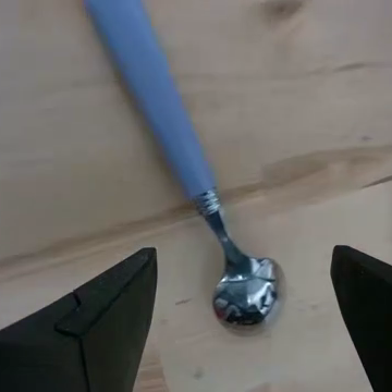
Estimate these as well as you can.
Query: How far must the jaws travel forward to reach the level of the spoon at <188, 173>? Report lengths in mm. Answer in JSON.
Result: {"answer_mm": 34}
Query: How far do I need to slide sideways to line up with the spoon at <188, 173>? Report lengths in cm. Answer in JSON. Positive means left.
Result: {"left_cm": 2.0}
